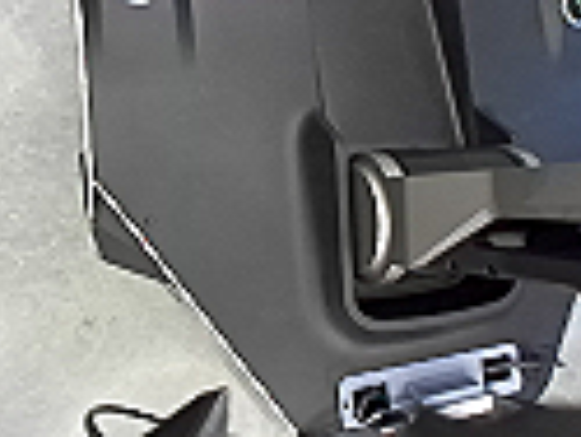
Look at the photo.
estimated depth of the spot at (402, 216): 33.8cm
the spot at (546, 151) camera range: 52.1cm
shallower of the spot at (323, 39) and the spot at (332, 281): the spot at (332, 281)
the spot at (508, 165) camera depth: 39.3cm
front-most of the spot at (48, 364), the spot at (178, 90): the spot at (178, 90)
